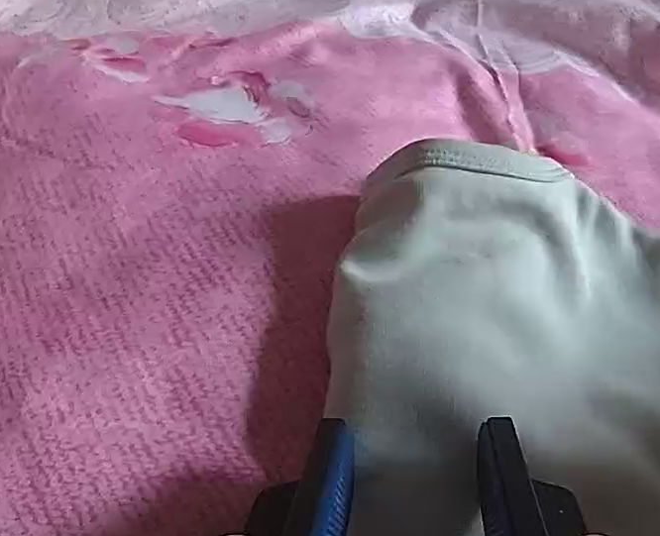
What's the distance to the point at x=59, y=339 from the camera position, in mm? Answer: 143 millimeters
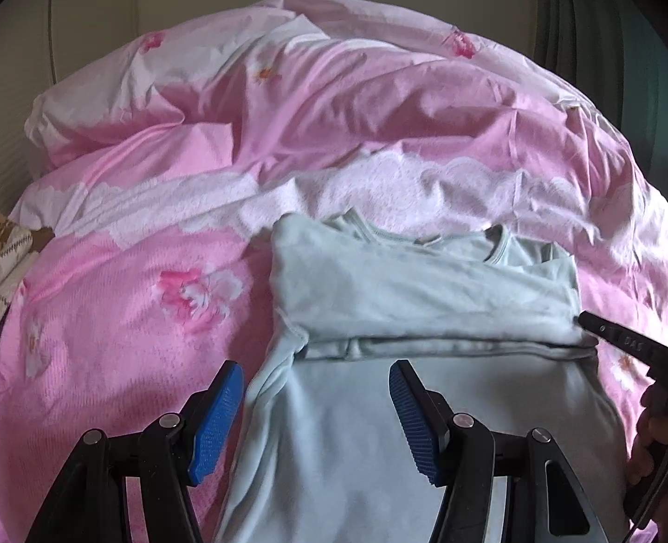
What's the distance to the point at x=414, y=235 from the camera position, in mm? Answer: 277 millimeters
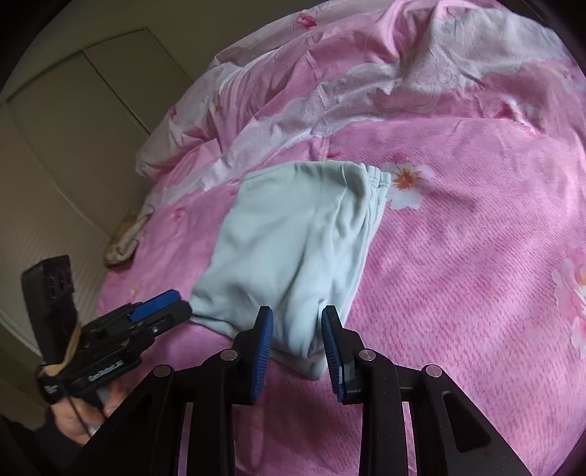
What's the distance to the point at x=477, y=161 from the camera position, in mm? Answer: 135 millimeters
